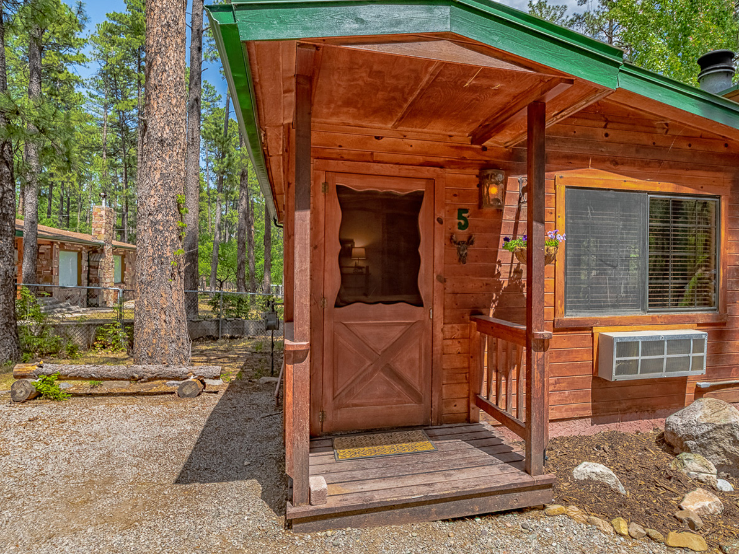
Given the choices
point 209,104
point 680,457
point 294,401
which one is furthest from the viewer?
point 209,104

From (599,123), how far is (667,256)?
137cm

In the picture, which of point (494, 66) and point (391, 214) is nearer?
point (494, 66)

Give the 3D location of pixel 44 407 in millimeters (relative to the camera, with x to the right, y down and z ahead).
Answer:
(-3314, 1349, 5740)

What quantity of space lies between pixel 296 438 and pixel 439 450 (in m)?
1.12

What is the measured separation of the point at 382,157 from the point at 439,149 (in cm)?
46

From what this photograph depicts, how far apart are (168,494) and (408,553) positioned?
1.73m

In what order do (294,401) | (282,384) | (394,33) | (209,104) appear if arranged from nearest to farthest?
(394,33) < (294,401) < (282,384) < (209,104)

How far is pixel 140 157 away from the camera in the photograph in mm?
7154

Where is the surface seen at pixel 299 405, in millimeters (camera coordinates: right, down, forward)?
(-352, 694, 2744)

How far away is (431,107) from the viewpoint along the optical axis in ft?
10.5

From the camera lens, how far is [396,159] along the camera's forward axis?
3.71m

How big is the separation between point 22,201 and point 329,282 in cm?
1997

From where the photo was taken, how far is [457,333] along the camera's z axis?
3825 mm

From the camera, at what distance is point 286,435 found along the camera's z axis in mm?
2783

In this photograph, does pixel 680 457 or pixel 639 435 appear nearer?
pixel 680 457

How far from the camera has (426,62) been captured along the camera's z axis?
254 cm

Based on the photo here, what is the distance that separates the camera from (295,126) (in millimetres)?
2725

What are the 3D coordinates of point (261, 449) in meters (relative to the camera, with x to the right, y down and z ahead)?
(-0.84, 1.42, 4.24)

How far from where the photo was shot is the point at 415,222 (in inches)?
150

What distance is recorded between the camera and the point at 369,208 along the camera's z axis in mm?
3776

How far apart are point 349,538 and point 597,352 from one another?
8.14 ft

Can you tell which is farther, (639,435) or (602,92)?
(639,435)
